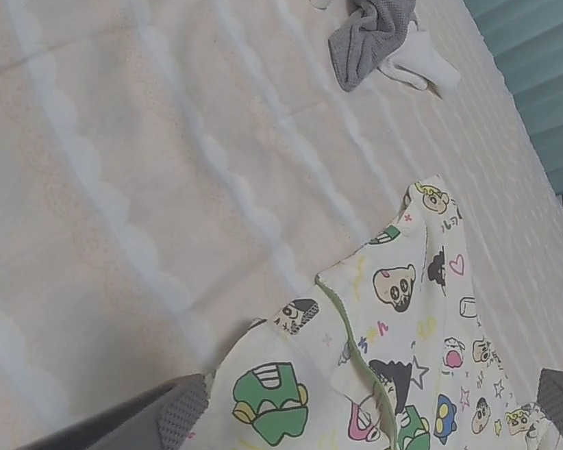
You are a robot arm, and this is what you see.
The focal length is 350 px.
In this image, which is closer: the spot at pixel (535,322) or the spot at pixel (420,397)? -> the spot at pixel (420,397)
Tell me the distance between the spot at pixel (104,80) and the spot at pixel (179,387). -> 7.0 inches
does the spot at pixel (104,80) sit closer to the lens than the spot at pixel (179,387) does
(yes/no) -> no
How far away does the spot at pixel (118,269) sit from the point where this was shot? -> 7.0 inches
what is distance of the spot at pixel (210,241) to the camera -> 8.4 inches
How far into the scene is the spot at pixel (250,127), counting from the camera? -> 10.0 inches
